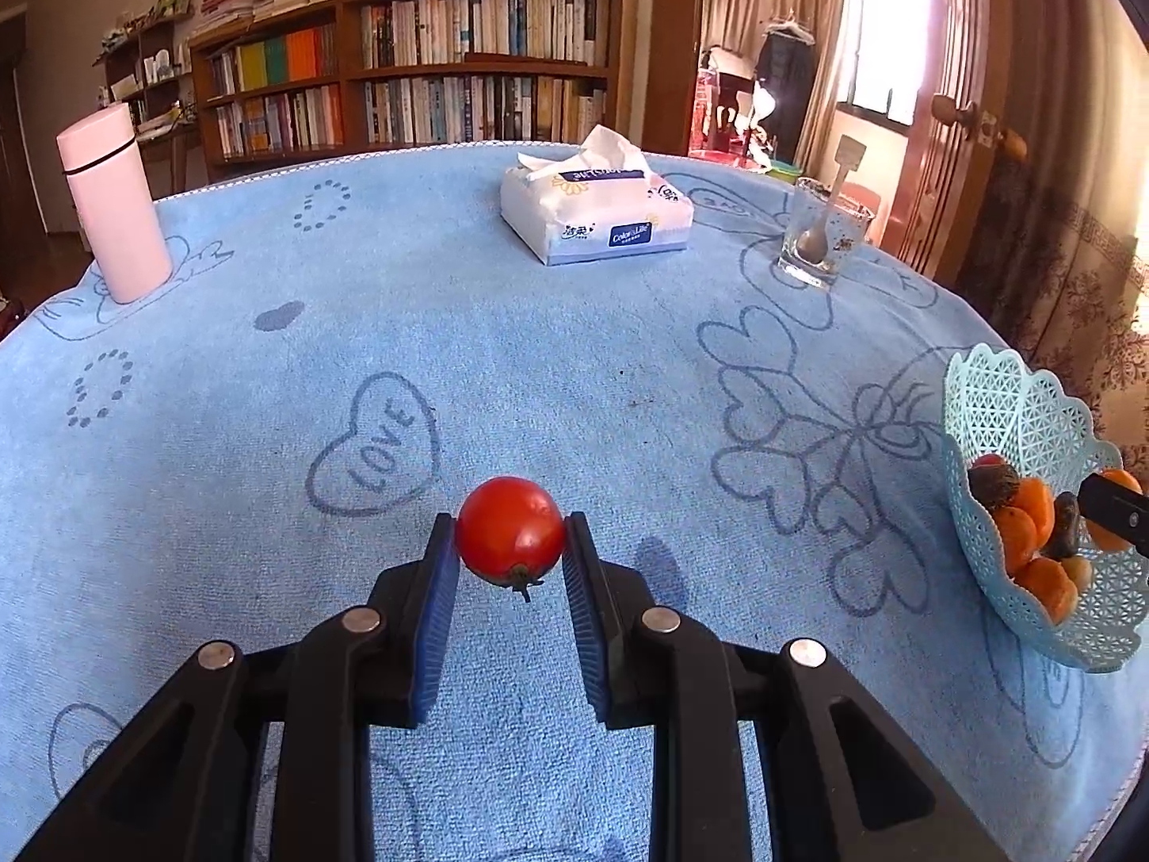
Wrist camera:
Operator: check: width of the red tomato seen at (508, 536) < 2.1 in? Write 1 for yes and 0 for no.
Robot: 1
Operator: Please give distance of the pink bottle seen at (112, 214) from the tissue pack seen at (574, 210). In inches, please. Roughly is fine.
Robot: ~14 in
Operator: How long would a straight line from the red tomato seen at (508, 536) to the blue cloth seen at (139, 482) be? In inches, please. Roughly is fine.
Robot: ~7 in
